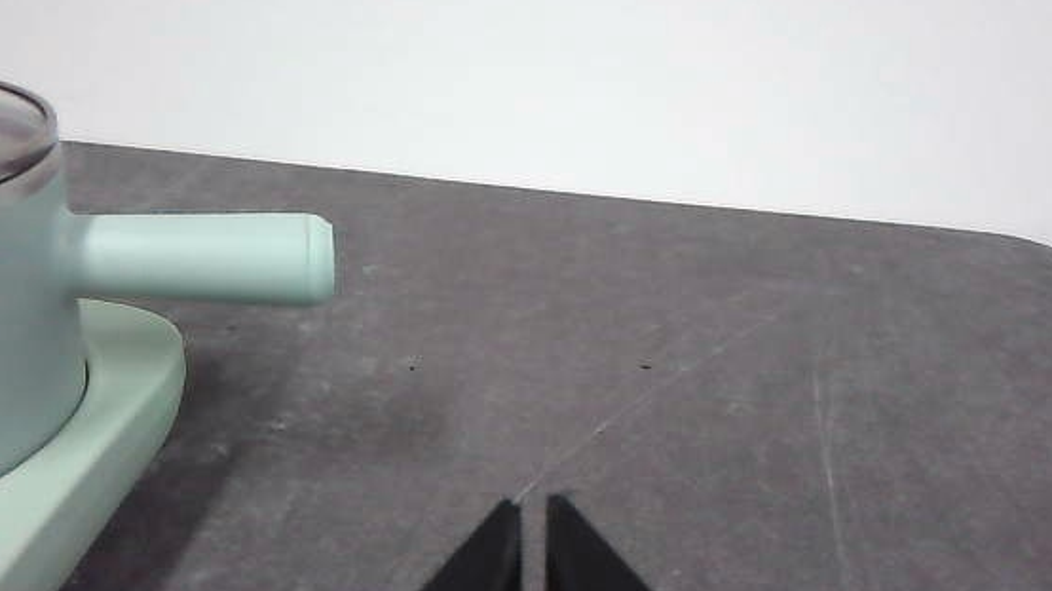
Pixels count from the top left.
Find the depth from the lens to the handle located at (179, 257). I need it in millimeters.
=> Approx. 271mm
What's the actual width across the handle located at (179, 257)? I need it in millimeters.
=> Approx. 27mm
